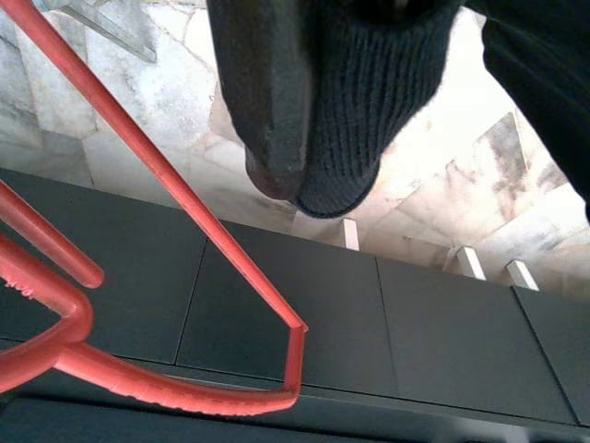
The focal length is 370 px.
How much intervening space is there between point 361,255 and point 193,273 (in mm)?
393

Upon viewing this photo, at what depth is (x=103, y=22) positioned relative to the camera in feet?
2.326

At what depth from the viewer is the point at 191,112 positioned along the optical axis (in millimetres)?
836

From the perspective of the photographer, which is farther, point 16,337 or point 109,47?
point 109,47

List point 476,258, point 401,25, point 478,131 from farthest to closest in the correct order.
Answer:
point 476,258, point 478,131, point 401,25

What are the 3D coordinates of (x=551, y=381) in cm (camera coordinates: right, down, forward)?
(53.3, 31.1, 74.9)

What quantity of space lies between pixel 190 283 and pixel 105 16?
54.1 centimetres

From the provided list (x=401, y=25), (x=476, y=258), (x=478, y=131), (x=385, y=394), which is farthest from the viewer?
(x=476, y=258)

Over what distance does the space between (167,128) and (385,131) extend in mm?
884

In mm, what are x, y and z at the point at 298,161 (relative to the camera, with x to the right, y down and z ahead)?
(1, -14, 73)

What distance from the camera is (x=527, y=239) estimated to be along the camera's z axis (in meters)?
1.096

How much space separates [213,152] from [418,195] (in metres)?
0.545

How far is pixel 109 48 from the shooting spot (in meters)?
0.745

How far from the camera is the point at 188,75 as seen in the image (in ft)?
2.571

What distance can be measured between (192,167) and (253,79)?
90.4cm

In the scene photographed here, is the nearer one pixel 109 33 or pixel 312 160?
pixel 312 160

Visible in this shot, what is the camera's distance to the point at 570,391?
0.744m

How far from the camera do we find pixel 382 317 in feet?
2.454

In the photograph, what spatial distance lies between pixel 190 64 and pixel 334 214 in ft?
2.600

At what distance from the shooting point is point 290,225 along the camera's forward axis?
1047 mm

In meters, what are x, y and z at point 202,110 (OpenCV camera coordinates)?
(-0.206, -0.272, 0.832)

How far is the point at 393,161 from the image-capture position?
0.905 metres

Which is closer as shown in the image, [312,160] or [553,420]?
[312,160]
